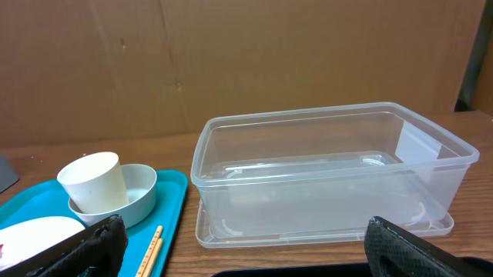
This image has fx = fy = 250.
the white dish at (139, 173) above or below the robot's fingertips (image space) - above
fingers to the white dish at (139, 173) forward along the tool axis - 28.2 centimetres
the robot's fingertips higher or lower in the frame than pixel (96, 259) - higher
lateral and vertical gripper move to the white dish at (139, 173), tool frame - 17.7 centimetres left, then 15.7 centimetres down
